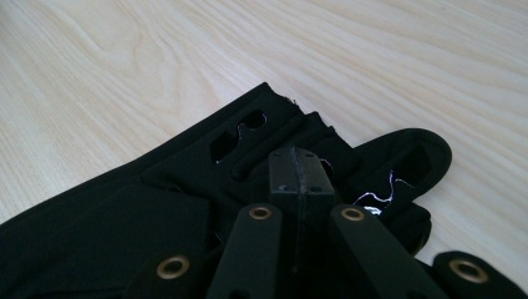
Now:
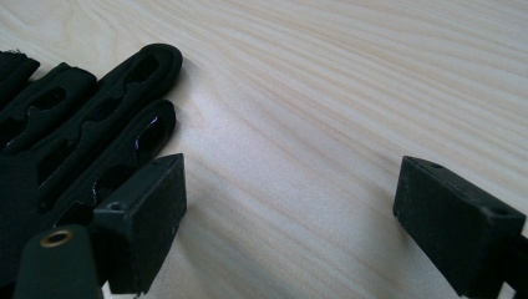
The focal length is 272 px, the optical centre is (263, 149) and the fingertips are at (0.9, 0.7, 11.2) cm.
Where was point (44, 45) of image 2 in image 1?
[116, 74]
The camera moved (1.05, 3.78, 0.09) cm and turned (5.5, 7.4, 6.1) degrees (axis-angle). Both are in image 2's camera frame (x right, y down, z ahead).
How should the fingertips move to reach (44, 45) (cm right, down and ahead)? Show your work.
Same point in image 1: (116, 74)
Lens distortion: small
With the camera's turn undone = (116, 74) rotated by (-5.5, -7.4, -6.1) degrees = (64, 115)
Shift in y = 115 - 45 = 70 px
Pixels from centre = 115 - 149 = -34 px
Depth = (focal length · move down - pixels from centre · move ahead) / shift = (272 · 3.78 - (-34) · 0.09) / 70 = (1028.16 - (-3.06)) / 70 = 1031.22 / 70 = 14.7 cm
Right of the camera ≈ -12.0 cm
Down from the camera ≈ -5.7 cm
From the fingertips = (right, down, depth) - fingertips = (-12.0, -5.7, 14.7) - (0.9, 0.7, 11.2) = (-12.9, -6.4, 3.5) cm
Would the fingertips close on that exact spot? no
